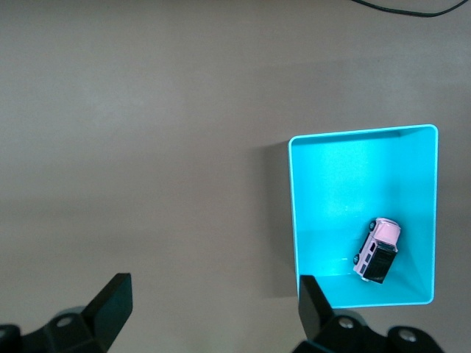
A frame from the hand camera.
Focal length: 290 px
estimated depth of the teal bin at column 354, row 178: 57.7cm
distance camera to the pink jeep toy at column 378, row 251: 54.4cm
